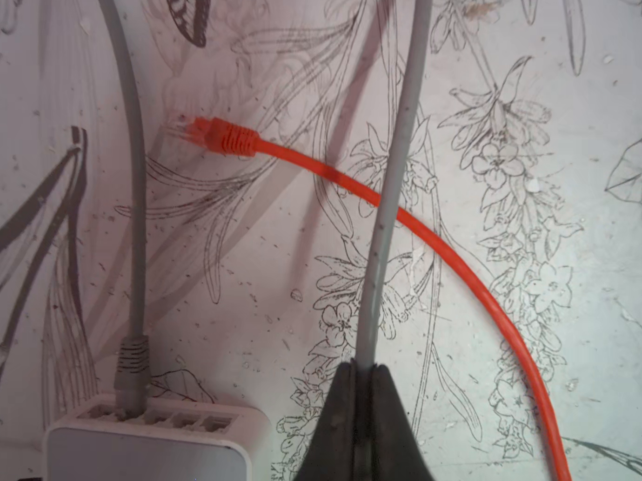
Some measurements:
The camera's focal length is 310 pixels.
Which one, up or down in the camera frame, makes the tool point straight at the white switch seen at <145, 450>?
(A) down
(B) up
A
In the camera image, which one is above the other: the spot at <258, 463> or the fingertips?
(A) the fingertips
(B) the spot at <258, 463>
A
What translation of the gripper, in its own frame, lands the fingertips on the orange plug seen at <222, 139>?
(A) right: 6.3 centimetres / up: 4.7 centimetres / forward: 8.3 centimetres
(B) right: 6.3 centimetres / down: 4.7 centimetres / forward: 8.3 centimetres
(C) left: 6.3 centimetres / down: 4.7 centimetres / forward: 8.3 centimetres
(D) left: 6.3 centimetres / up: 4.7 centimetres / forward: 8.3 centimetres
D
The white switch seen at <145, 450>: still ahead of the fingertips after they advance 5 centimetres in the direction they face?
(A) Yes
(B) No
B
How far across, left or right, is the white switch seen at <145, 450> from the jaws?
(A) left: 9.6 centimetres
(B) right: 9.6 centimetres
A
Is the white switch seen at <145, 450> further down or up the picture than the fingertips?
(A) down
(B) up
A
